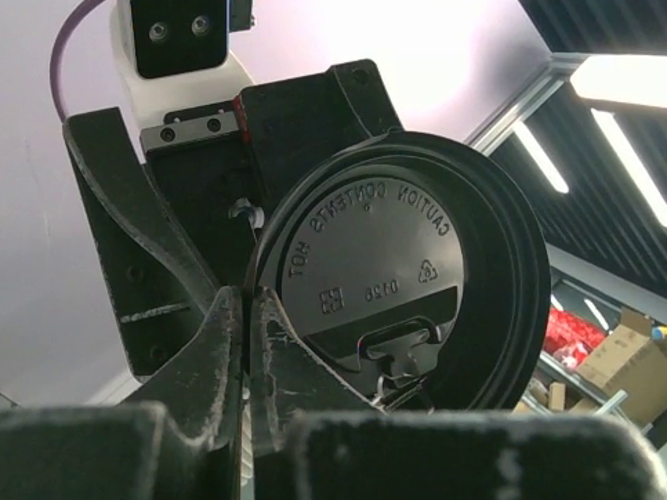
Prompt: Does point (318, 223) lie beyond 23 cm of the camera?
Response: no

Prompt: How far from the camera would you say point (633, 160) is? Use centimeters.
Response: approx. 309.2 cm

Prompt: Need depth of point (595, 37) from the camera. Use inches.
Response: approx. 100.0 in

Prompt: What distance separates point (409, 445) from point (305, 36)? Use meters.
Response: approx. 0.819 m

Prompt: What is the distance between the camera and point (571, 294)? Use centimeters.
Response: approx. 396.5 cm

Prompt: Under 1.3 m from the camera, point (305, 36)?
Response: yes

